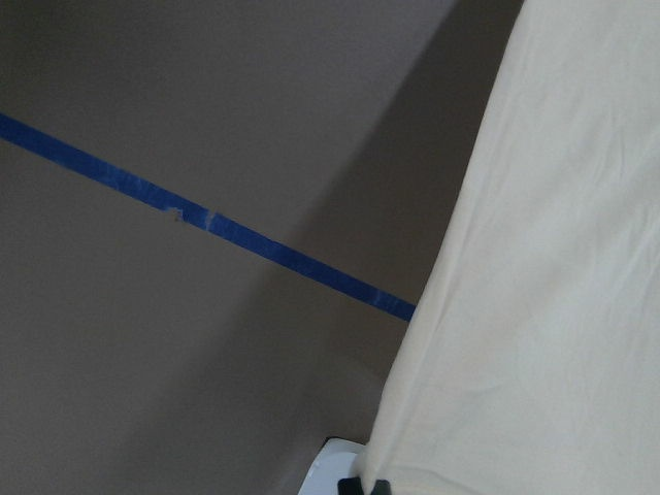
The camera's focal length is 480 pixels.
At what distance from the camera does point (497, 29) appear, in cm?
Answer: about 25.1 cm
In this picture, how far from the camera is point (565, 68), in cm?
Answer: about 24.9 cm
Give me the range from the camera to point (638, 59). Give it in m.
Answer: about 0.257 m
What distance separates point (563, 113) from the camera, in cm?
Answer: about 25.0 cm
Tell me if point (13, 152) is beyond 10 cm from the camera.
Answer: yes
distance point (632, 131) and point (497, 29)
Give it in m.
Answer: about 0.092 m
